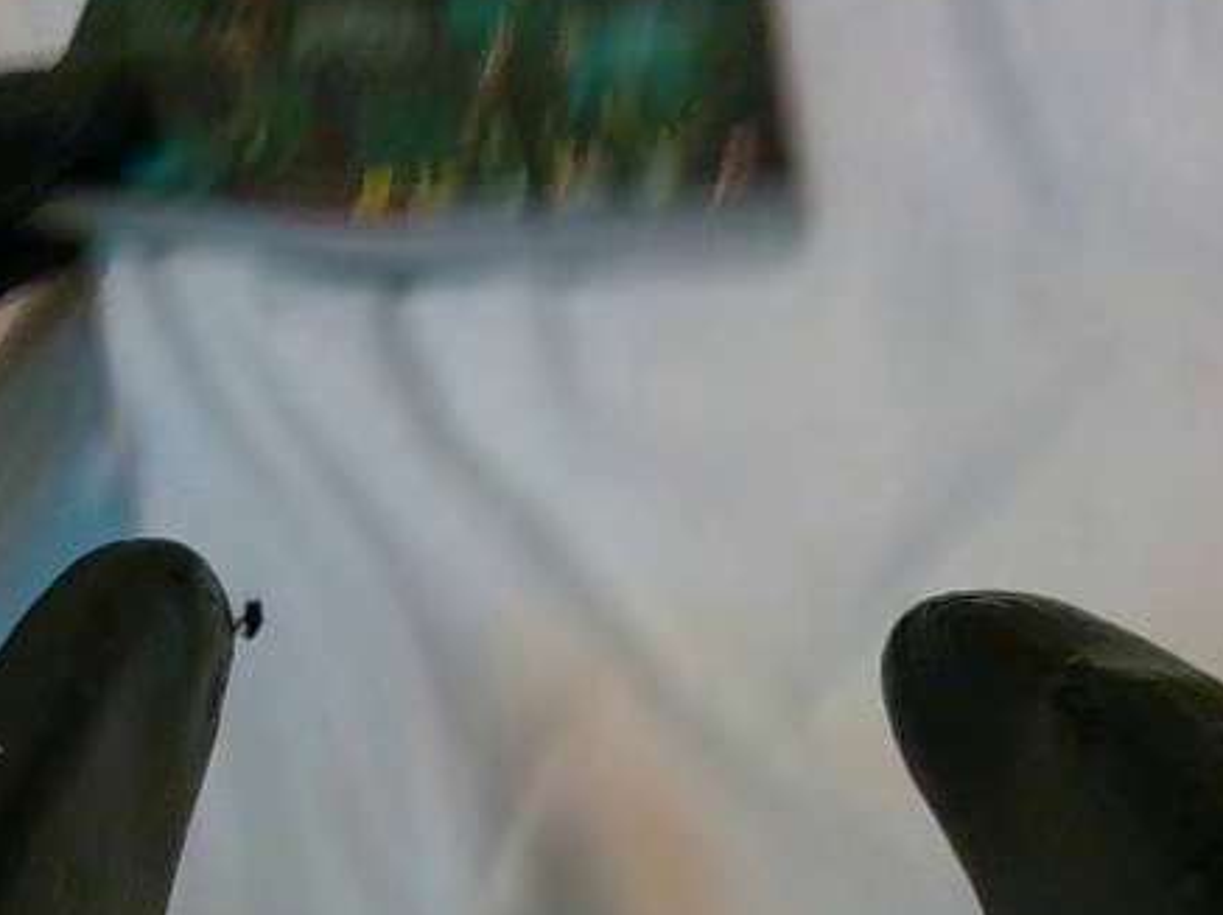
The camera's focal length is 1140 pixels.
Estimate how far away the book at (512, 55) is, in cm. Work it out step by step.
True size ≈ 13.2 cm
Opposite edges: (85, 55), (773, 55)
Size in the image = 773 − 85 = 688 px
Depth = focal length × true size ÷ size in the image = 1140 × 13.2 ÷ 688 = 21.9 cm
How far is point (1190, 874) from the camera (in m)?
0.064
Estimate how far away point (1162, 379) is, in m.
0.155
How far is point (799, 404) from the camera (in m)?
0.176
